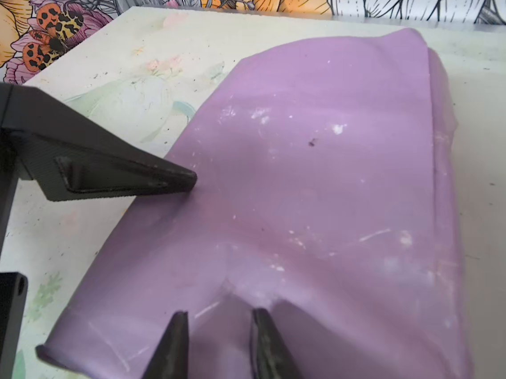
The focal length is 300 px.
To line the gripper up with the gift box located at column 355, row 95, it needs to move 3 inches to the right.
Looking through the wrist camera, the vertical separation between the gripper's forward line and the gift box located at column 355, row 95 is 2 inches up.
The approach-axis offset between the TCP and the gift box located at column 355, row 95 is 3 inches.
